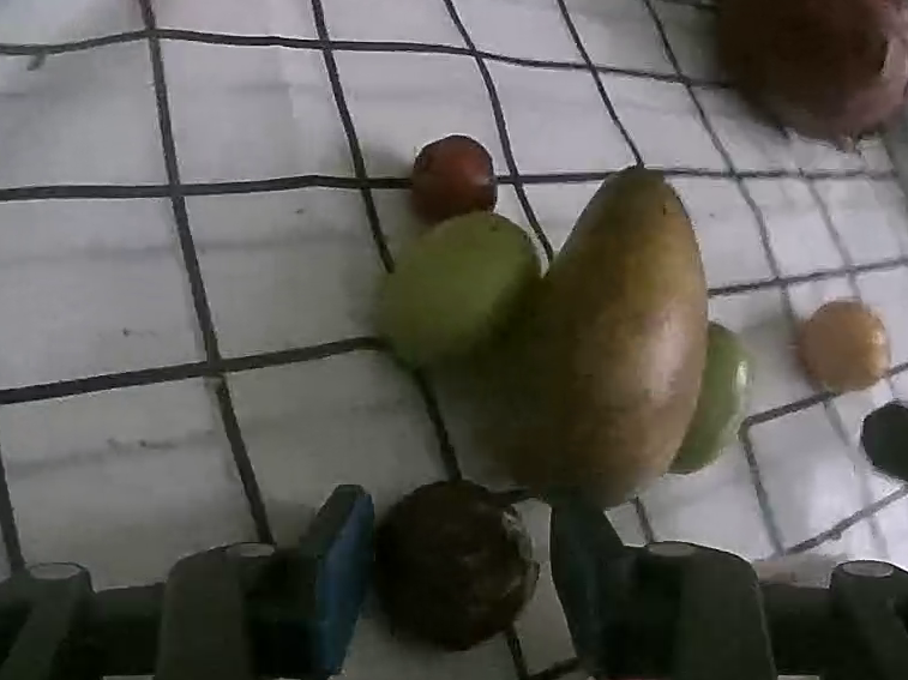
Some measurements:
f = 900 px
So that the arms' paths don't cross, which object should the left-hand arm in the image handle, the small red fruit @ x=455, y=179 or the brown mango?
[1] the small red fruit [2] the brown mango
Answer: [1]
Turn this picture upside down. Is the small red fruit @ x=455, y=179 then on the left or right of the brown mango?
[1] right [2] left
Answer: [1]
